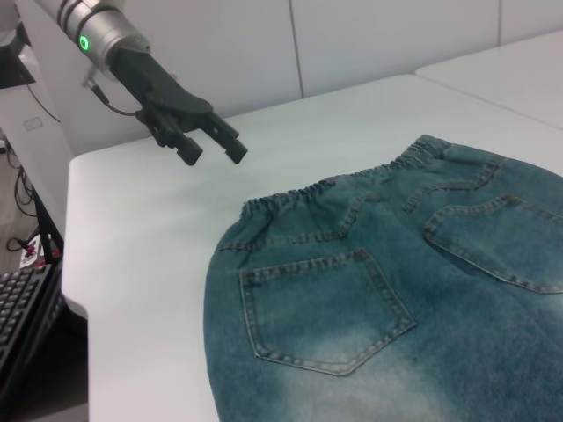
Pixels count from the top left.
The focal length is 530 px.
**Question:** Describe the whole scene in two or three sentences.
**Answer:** A pair of blue denim bottoms with a gathered elastic waist and two patch pockets lies on a white table. A robot arm with a dark two-fingered gripper and a small green light reaches in from the upper left. Part of a black keyboard shows at the lower left, and pale panels stand behind the table.

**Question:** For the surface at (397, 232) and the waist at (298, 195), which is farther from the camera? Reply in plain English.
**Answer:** I'd go with the waist at (298, 195).

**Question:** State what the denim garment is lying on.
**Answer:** A white table

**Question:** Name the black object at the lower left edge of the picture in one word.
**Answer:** Keyboard

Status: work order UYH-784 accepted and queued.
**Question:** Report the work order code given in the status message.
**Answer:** UYH-784

